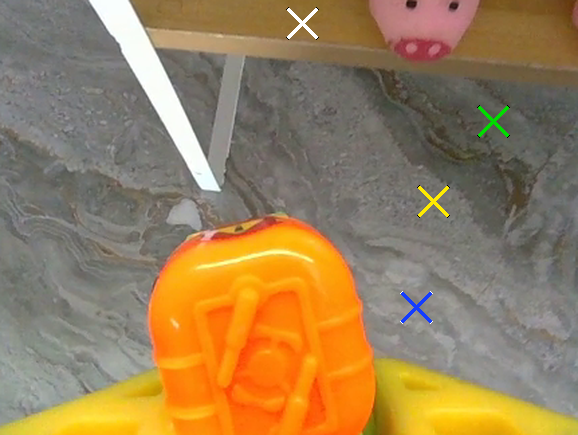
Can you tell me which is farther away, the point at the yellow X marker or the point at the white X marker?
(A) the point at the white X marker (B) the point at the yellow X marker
B
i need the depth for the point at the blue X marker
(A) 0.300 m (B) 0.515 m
A
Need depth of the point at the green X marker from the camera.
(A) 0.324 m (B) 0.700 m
A
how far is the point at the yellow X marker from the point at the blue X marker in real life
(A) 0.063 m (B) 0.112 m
A
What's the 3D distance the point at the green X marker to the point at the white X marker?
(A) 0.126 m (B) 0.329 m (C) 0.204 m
C
